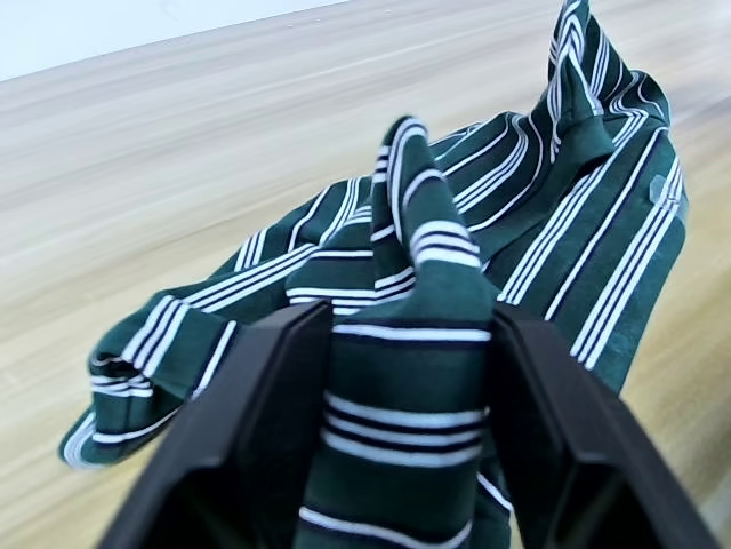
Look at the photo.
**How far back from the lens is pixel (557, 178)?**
approx. 194 millimeters

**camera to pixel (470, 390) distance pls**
approx. 74 millimeters

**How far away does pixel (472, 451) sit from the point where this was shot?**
approx. 76 millimeters

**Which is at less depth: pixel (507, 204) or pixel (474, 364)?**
pixel (474, 364)

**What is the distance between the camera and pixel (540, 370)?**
approx. 61 millimeters

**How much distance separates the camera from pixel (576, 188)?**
approx. 186 millimeters

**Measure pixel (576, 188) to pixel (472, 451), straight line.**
approx. 168 millimeters

